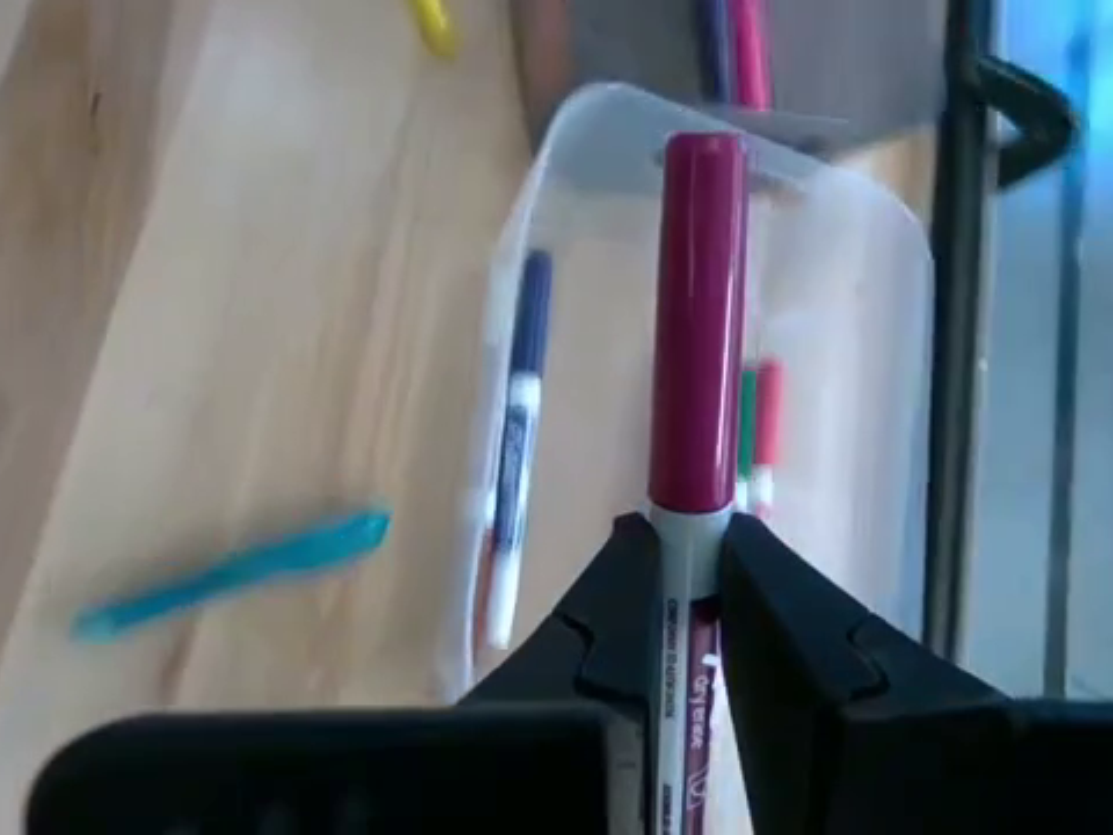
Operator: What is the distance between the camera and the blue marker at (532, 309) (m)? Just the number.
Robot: 0.268
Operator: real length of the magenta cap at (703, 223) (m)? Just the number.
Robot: 0.046
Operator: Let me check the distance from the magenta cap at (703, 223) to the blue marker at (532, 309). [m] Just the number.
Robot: 0.182
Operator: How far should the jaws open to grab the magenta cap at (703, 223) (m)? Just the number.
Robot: 0.010
